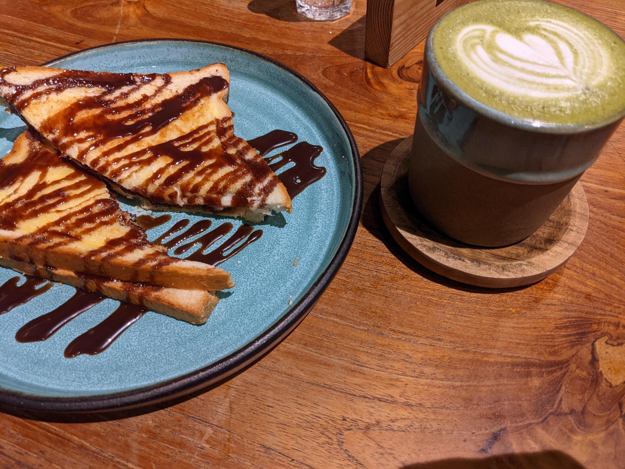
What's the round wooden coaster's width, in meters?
0.098

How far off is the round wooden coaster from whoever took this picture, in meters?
0.284

